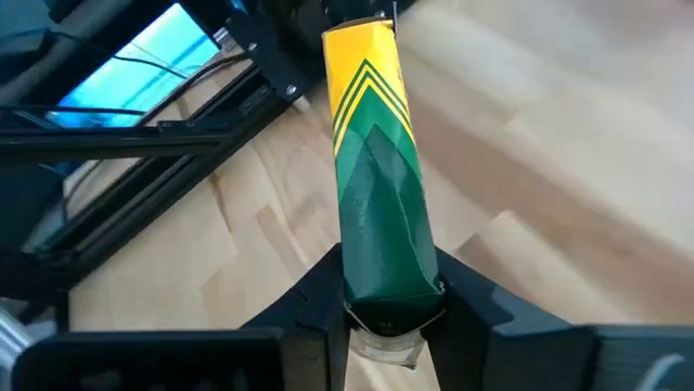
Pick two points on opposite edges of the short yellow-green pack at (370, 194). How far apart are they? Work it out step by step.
True size ≈ 2.1 cm
Opposite edges: (337, 197), (423, 190)
Apparent size = √((423 - 337)² + (197 - 190)²) = 86 px
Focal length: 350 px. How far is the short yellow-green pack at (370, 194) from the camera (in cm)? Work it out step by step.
Distance from the camera = focal length · true size / apparent size = 350 · 2.1 / 86 = 8.5 cm
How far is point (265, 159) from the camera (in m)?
0.331
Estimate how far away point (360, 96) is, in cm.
9.6
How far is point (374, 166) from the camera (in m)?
0.087
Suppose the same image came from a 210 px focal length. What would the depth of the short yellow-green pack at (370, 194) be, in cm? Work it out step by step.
Distance from the camera = focal length · true size / apparent size = 210 · 2.1 / 86 = 5.1 cm
